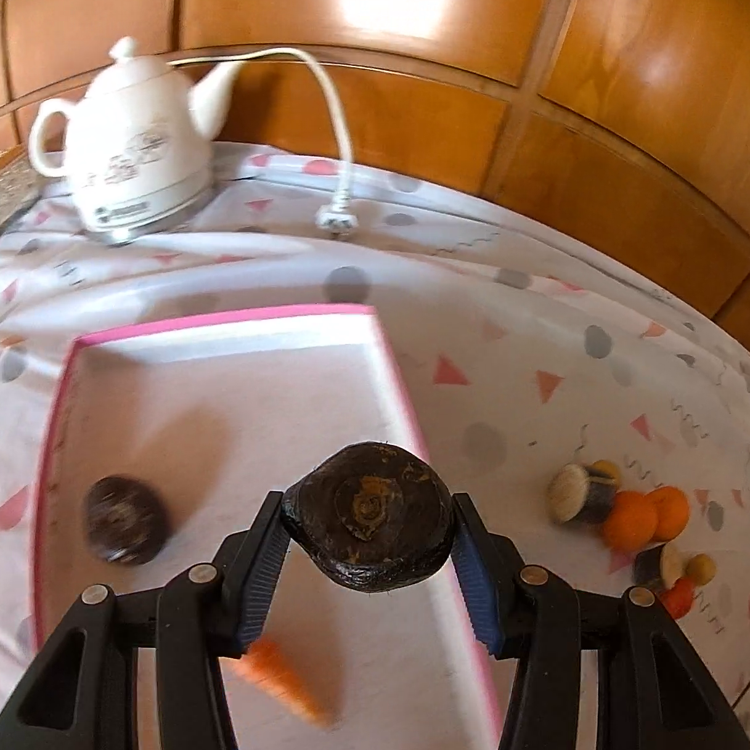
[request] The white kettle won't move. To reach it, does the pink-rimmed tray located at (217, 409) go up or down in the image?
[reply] up
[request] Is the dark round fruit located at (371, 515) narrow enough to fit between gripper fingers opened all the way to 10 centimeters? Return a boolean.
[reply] true
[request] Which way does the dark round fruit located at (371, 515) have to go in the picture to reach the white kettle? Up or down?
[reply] up
